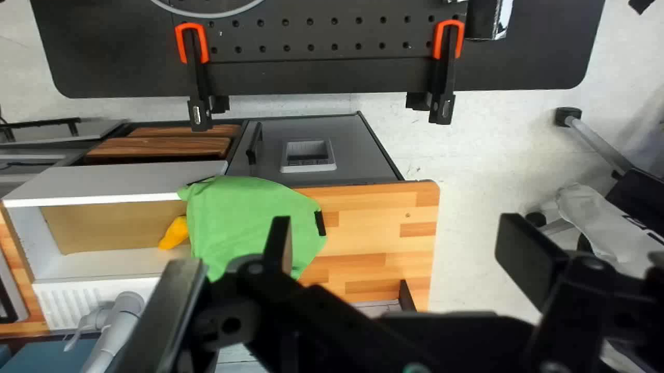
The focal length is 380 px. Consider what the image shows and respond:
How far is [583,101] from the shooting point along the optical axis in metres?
1.121

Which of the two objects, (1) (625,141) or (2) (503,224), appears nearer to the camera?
(2) (503,224)

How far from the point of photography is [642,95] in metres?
1.129

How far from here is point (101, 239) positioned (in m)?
0.750

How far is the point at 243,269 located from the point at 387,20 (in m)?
0.351

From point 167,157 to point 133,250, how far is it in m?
0.199

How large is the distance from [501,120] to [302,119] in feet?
1.929

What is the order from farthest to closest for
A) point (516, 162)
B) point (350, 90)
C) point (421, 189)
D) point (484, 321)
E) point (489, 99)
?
1. point (516, 162)
2. point (489, 99)
3. point (421, 189)
4. point (350, 90)
5. point (484, 321)

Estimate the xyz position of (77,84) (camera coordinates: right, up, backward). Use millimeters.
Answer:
(-273, 110, -410)

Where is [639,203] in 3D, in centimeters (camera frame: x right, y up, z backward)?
(74.7, -4.1, -92.4)

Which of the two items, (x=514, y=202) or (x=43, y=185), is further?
(x=514, y=202)

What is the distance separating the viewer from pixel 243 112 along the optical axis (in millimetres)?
1080

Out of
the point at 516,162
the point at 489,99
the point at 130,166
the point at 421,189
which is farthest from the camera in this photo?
the point at 516,162

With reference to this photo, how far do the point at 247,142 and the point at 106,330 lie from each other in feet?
1.460

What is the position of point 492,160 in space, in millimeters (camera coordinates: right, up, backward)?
(499, 80, -1177)

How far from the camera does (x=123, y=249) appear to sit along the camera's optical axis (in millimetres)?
758

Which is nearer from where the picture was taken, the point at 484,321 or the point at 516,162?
the point at 484,321

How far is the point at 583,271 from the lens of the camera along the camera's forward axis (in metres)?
0.113

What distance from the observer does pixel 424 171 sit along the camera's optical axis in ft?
3.875

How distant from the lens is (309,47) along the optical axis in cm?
40.2

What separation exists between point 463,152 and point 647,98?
0.559 metres

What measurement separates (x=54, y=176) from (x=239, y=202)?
14.31 inches

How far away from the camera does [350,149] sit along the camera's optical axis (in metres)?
0.796
